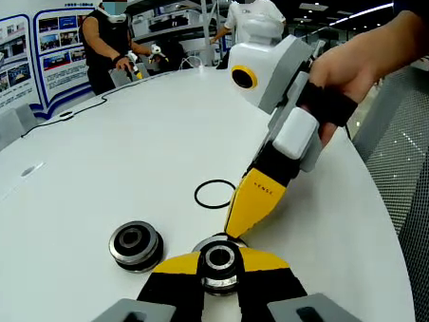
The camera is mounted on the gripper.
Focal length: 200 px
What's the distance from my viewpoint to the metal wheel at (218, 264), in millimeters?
About 116 mm from the camera.
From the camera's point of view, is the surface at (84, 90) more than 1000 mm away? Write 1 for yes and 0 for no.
1
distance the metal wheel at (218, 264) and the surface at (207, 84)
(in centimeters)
Best guess: 72.8 cm.
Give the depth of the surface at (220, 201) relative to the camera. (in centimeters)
Looks like 19.4 cm.
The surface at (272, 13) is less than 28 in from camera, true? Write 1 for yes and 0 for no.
0
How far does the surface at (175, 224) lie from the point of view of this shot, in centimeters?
Roughly 17.3 cm.
